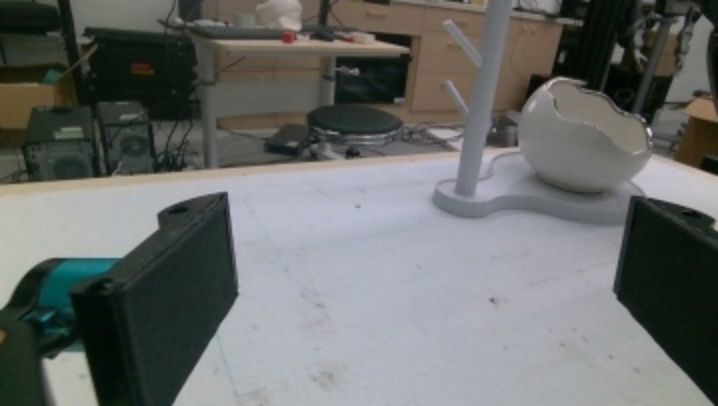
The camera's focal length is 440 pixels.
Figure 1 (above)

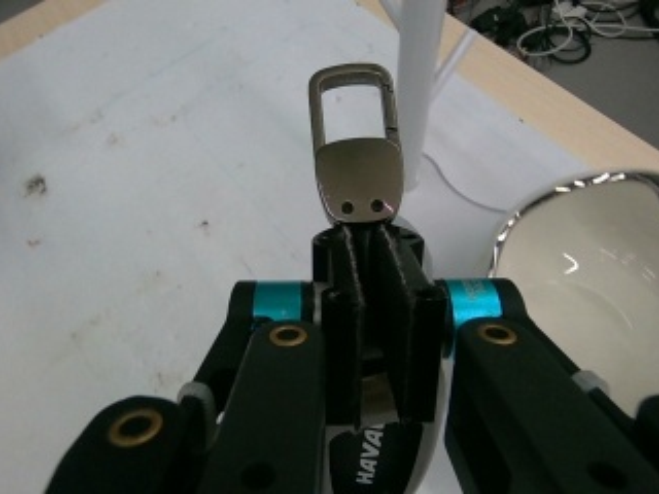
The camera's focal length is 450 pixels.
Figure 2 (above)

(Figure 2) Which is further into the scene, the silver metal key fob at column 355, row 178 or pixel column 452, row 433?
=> The silver metal key fob at column 355, row 178.
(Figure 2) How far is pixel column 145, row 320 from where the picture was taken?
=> 1 ft.
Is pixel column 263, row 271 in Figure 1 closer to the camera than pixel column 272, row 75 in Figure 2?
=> Yes.
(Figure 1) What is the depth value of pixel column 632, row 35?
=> 11 ft.
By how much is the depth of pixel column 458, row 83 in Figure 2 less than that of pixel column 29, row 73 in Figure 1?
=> 7 ft.
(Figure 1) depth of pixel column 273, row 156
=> 7 ft.
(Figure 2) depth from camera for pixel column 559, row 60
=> 4 ft.
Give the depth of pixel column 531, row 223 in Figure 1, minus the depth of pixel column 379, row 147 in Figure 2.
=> 1 ft.
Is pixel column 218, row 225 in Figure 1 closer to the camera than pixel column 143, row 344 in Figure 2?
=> Yes.
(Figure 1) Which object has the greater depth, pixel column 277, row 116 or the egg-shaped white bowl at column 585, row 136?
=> Pixel column 277, row 116.
